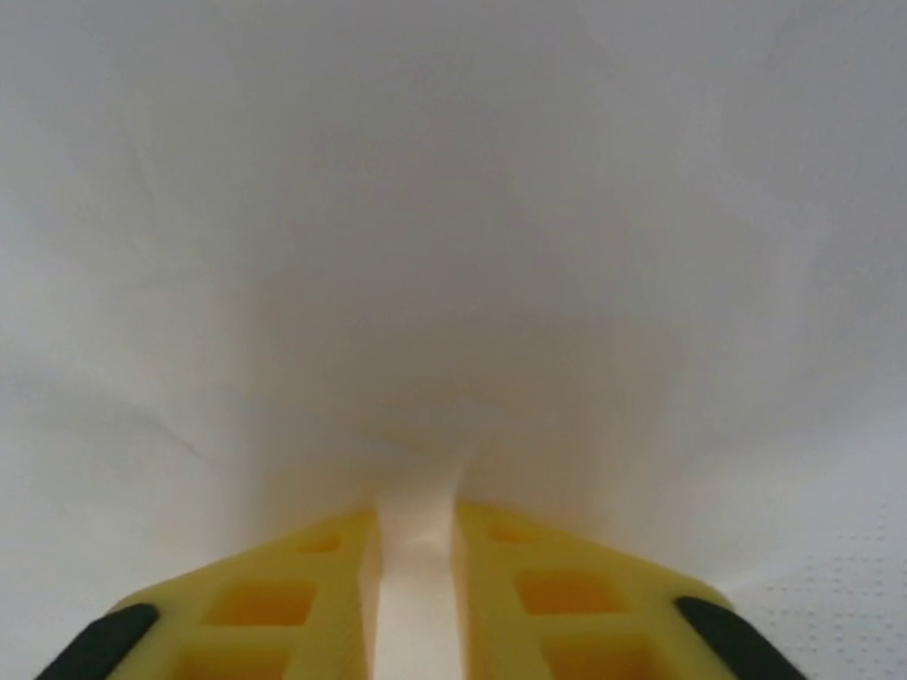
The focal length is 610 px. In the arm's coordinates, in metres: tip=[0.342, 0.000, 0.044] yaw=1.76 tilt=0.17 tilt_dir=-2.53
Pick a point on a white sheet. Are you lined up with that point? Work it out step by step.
White sheet: pixel (301, 225)
Going straight down, the gripper lands at: (415, 536)
Error right in the picture ≈ -0.013 m
Error up in the picture ≈ 0.049 m
Picture right, in the arm's axes = (cos(yaw), sin(yaw)) = (cos(1.76), sin(1.76)) = (-0.188, 0.982)
Picture up, in the arm's axes = (-sin(yaw), cos(yaw)) = (-0.982, -0.188)
Move = error right × picture right + error up × picture up = -0.013 × (-0.188, 0.982) + 0.049 × (-0.982, -0.188) = (-0.046, -0.022) m
Goal = tip + move = (0.342, 0.000) + (-0.046, -0.022) = (0.296, -0.022) m
Distance to move = √((-0.046)² + (-0.022)²) = 0.051 m
Lined up (within 0.02 m)? 0.051 ≥ 0.02, so no
